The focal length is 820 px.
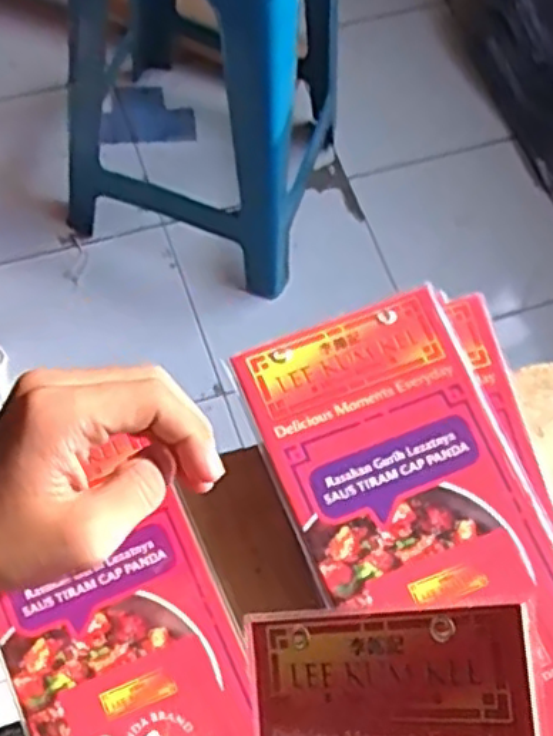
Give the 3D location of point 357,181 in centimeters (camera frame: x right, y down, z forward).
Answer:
(14.1, -31.0, 155.0)

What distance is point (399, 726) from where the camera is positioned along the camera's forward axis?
10.41 inches

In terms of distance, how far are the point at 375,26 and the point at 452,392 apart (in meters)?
1.43

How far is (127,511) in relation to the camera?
31.8cm

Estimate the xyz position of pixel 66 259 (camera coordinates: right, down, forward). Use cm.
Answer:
(-35.7, -16.8, 144.4)

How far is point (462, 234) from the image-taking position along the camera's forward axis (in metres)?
1.50

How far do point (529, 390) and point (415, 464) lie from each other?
0.343 ft

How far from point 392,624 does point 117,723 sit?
0.17 m

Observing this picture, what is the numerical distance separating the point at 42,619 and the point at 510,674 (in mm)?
237

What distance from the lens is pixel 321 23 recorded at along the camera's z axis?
1.26 metres

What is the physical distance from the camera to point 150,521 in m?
0.41

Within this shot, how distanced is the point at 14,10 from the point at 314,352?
1.44 meters

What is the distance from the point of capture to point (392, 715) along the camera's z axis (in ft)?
0.88

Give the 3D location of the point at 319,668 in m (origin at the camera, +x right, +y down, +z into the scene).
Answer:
(0.016, 0.112, 0.288)

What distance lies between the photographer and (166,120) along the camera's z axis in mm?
1623

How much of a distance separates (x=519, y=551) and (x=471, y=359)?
4.00 inches

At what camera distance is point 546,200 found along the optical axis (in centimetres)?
151.9

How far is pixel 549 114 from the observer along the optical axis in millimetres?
1466
